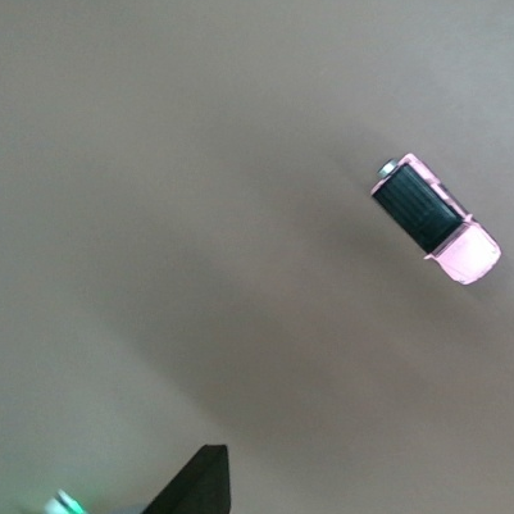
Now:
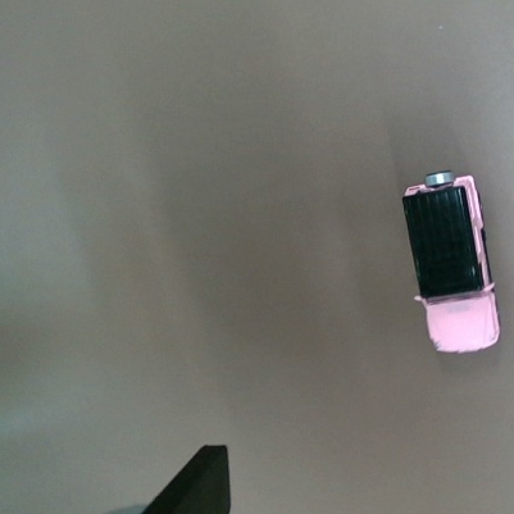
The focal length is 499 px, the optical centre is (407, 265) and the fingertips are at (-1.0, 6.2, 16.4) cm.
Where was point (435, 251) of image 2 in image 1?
[416, 216]
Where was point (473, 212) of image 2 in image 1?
[425, 175]
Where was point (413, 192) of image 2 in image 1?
[376, 189]
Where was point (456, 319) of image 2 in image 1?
[463, 254]
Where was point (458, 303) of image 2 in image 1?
[455, 242]
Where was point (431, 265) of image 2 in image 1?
[420, 228]
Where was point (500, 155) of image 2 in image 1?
[419, 127]
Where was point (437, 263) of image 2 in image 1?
[423, 223]
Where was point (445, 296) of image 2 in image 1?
[444, 243]
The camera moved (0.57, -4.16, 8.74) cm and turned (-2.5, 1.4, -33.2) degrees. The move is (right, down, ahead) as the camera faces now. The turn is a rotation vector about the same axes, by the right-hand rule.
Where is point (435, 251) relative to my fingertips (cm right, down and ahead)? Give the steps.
In image 1: (416, 216)
Lens distortion: small
Corrected for the turn = (416, 216) rotated by (2.5, -1.4, 33.2) degrees = (436, 205)
Shift in y = 205 - 251 = -46 px
Pixels from centre = 205 - 265 = -60 px
Depth = (focal length × move down - pixels from centre × move ahead) / shift = (499 × (-4.16) - (-60) × 8.74) / (-46) = (-2075.84 - (-524.4)) / (-46) = -1551.44 / (-46) = 33.7 cm
Right of the camera = (x - centre x) × depth / focal length = (435 - 407) × 33.7 / 499 = 1.9 cm
Down from the camera = (y - centre y) × depth / focal length = (251 - 265) × 33.7 / 499 = -0.9 cm
From the fingertips = (right, down, depth) - fingertips = (1.9, -0.9, 33.7) - (-1.0, 6.2, 16.4) = (2.9, -7.1, 17.3) cm
Is that point where the fingertips would close? no
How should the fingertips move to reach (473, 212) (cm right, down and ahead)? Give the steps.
In image 1: (425, 175)
Lens distortion: small
Corrected for the turn = (425, 175) rotated by (2.5, -1.4, 33.2) degrees = (466, 175)
Shift in y = 175 - 212 = -37 px
Pixels from centre = 175 - 265 = -90 px
Depth = (focal length × move down - pixels from centre × move ahead) / shift = (499 × (-4.16) - (-90) × 8.74) / (-37) = (-2075.84 - (-786.6)) / (-37) = -1289.24 / (-37) = 34.8 cm
Right of the camera = (x - centre x) × depth / focal length = (473 - 407) × 34.8 / 499 = 4.6 cm
Down from the camera = (y - centre y) × depth / focal length = (212 - 265) × 34.8 / 499 = -3.7 cm
From the fingertips = (right, down, depth) - fingertips = (4.6, -3.7, 34.8) - (-1.0, 6.2, 16.4) = (5.6, -9.9, 18.4) cm
Is that point where the fingertips would close? no
